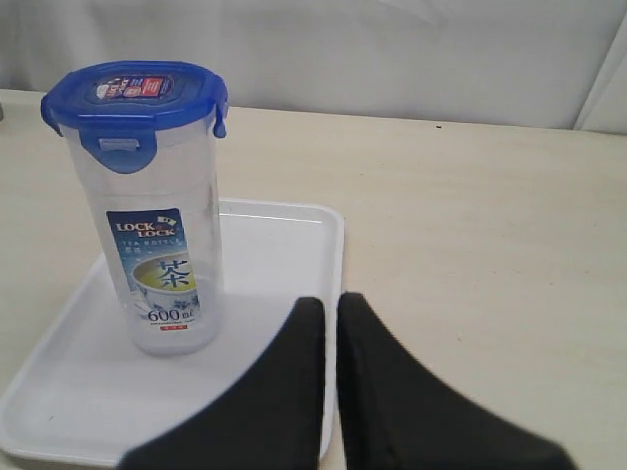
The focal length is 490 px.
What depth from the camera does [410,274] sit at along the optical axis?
41.0cm

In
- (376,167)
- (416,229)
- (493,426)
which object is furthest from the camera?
(376,167)

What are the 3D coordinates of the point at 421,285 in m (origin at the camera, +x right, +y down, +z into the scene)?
(0.087, 0.041, 0.401)

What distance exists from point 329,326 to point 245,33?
1.443 feet

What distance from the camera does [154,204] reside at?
10.01 inches

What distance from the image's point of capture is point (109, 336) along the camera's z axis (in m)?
0.345

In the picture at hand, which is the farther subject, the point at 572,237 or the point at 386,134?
the point at 386,134

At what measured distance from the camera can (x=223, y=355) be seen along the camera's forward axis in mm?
337

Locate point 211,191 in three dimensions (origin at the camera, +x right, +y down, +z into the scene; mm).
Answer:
(-57, -24, 274)

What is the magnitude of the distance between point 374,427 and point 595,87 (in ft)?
2.245

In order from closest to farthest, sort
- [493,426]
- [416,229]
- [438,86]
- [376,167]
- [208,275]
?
[493,426] → [208,275] → [416,229] → [376,167] → [438,86]

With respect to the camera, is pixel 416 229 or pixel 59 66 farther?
pixel 59 66

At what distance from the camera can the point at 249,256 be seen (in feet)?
1.373

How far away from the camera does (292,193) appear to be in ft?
1.650

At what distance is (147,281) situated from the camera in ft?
0.952

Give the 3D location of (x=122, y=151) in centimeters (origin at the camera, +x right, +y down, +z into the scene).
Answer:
(-8.8, -3.8, 22.6)

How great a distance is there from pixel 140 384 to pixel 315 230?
20.1cm

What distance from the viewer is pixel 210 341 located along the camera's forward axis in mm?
348

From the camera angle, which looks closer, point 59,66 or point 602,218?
point 602,218

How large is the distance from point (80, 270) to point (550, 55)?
0.576 metres

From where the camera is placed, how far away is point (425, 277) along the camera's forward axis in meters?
0.409

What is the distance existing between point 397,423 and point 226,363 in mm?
284

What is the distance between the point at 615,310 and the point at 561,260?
0.200 ft
